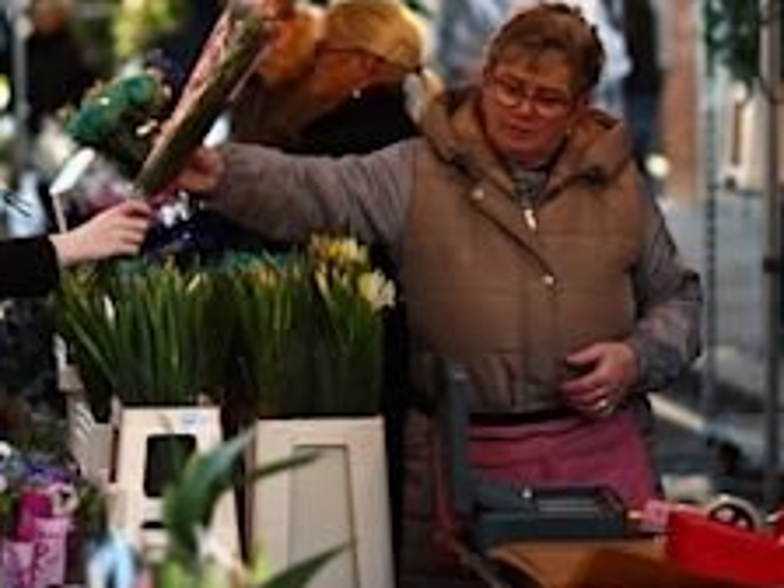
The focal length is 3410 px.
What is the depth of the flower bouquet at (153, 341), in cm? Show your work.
Edge pixels: (60, 329), (229, 329)
True size ≈ 29.9 cm
Apparent size = 229 − 60 = 169 px
Depth = focal length × true size / apparent size = 3410 × 29.9 / 169 = 603.3 cm
